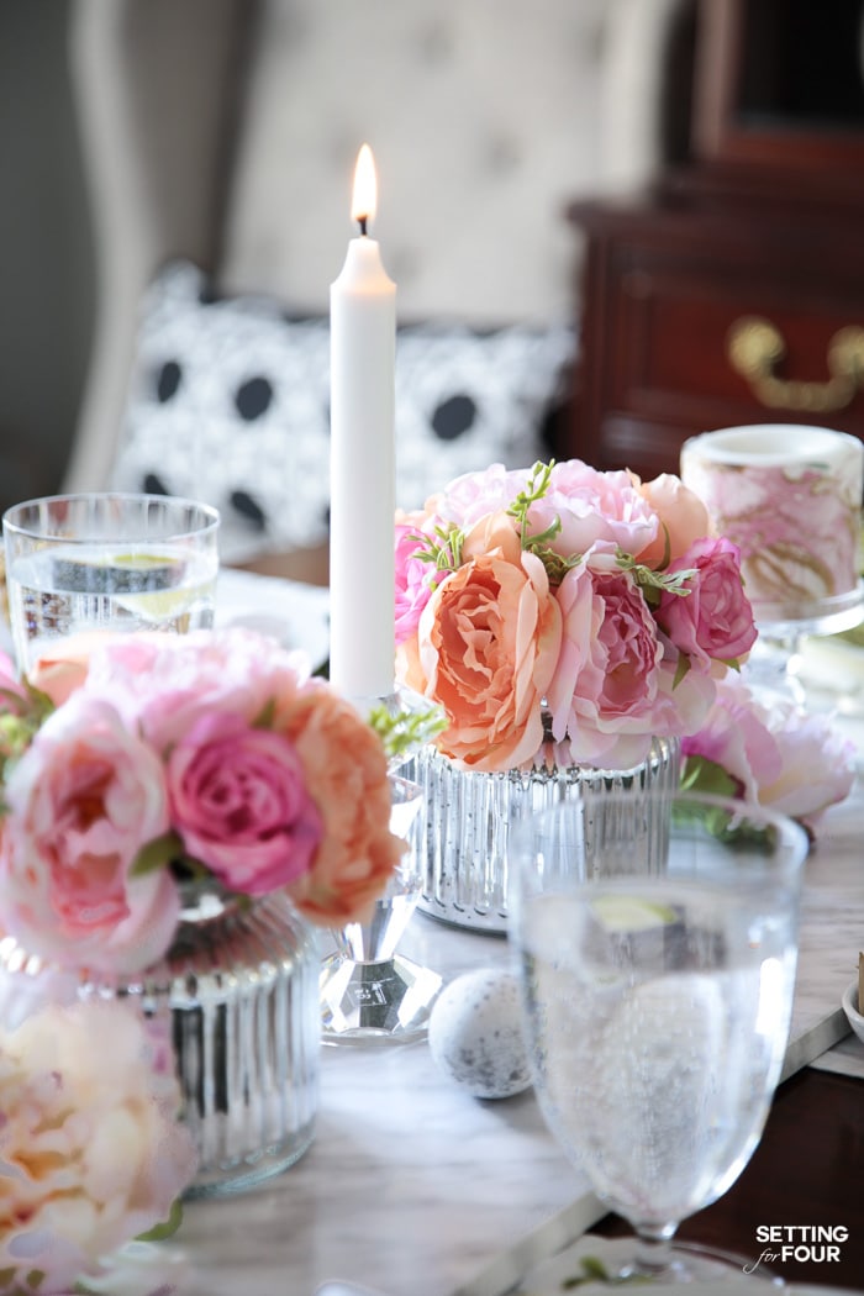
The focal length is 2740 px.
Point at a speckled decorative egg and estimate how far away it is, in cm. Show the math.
Pixel: (480, 1034)
Edges: (469, 973), (493, 1096)
Size in the image = sqrt((493 - 469)^2 + (1096 - 973)^2) = 125 px
True size: about 4.8 cm
Distance = focal length * true size / size in the image = 2740 * 4.8 / 125 = 105.2 cm
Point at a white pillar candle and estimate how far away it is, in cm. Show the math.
Pixel: (362, 459)
Edges: (362, 148), (362, 700)
Size in the image = 700 - 148 = 552 px
True size: about 21.1 cm
Distance = focal length * true size / size in the image = 2740 * 21.1 / 552 = 104.7 cm
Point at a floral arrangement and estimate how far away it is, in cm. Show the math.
Pixel: (565, 614)
Edges: (396, 614), (752, 616)
Size in the image = sqrt((752 - 396)^2 + (616 - 614)^2) = 356 px
True size: about 14.4 cm
Distance = focal length * true size / size in the image = 2740 * 14.4 / 356 = 110.8 cm
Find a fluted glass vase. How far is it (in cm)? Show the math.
Pixel: (504, 802)
Edges: (426, 854), (678, 774)
Size in the image = sqrt((678 - 426)^2 + (854 - 774)^2) = 264 px
True size: about 11.2 cm
Distance = focal length * true size / size in the image = 2740 * 11.2 / 264 = 116.2 cm
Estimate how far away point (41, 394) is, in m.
3.626
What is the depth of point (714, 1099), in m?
0.883
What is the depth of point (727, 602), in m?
1.125
